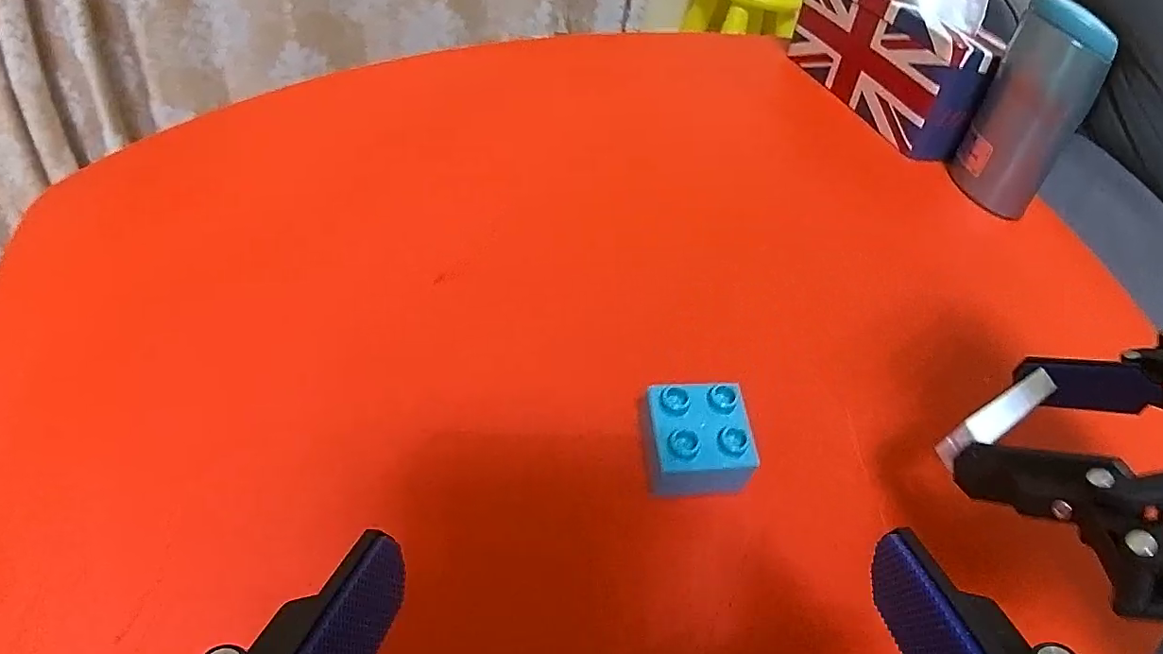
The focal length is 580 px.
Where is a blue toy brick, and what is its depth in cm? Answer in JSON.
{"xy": [697, 437], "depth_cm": 17.4}
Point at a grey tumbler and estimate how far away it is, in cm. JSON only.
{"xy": [1059, 57], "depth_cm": 23.9}
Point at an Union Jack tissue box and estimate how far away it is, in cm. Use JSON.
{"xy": [917, 77], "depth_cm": 31.7}
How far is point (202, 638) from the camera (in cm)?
12.8
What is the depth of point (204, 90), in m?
0.706
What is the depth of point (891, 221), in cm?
30.1
